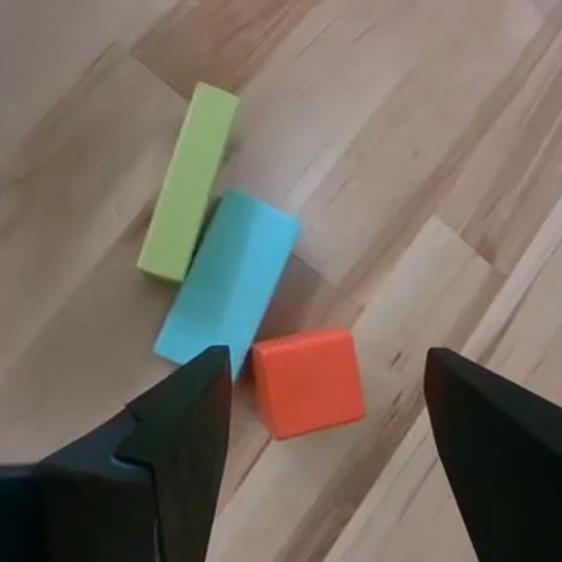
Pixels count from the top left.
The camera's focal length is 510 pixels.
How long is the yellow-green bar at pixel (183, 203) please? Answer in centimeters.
That's around 6.1 cm.
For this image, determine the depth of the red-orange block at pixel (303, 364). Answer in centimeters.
Approximately 16.1 cm.
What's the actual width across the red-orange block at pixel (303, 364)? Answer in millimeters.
Best guess: 33 mm.
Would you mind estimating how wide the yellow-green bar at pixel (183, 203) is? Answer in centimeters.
Just about 1.4 cm.
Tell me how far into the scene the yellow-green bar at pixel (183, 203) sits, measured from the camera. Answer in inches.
Somewhere near 6.1 in.
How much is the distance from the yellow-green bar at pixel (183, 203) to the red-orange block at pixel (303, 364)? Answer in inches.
About 2.5 in apart.
